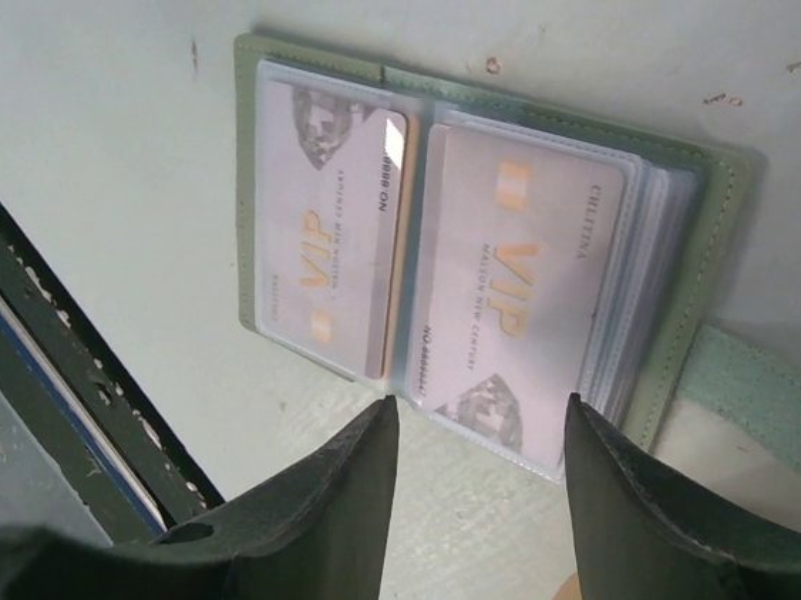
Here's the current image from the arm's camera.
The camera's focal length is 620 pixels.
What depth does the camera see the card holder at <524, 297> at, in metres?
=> 0.16 m
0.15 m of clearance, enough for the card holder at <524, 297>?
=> yes
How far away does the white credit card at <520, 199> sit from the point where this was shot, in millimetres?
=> 151 mm
